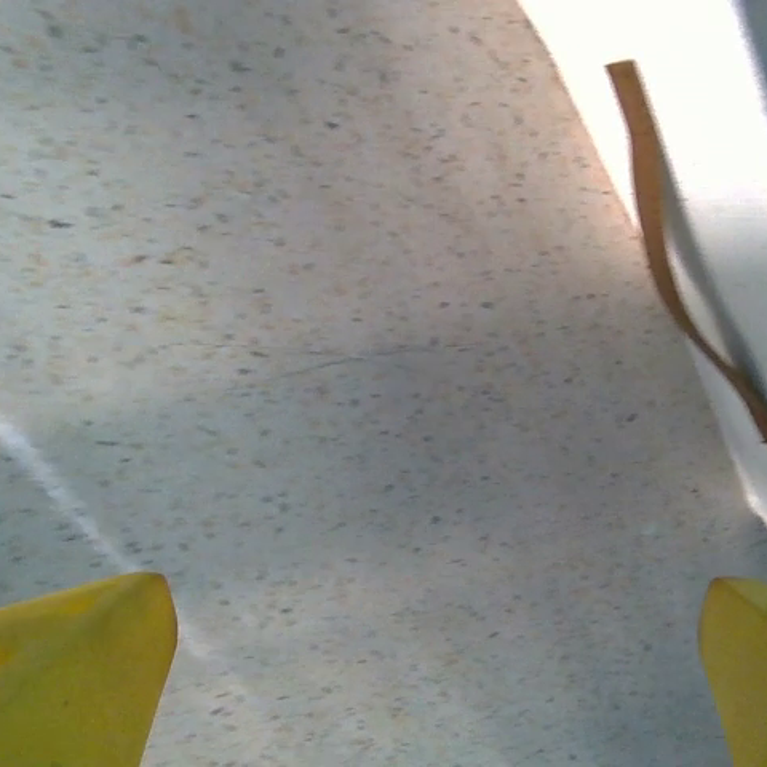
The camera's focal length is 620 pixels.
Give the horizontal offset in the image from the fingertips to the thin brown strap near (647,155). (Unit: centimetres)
right by 7.1 centimetres
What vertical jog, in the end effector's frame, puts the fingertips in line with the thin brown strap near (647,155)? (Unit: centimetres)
up by 4.6 centimetres
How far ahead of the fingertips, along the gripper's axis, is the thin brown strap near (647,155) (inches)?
around 6.1 inches
